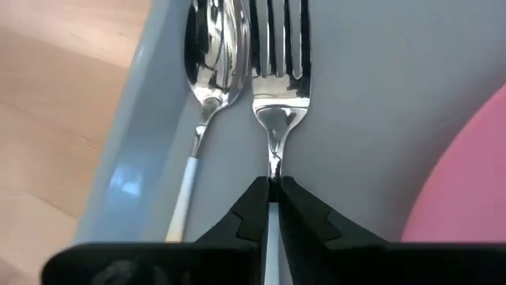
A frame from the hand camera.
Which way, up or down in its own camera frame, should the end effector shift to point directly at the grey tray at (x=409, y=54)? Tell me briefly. Shift up.
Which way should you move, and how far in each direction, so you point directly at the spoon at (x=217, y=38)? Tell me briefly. Shift it 27 mm left and 59 mm up.
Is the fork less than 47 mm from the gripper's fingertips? No
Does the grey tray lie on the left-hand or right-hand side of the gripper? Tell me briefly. Right for the grey tray.
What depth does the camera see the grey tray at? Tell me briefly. About 100 mm.
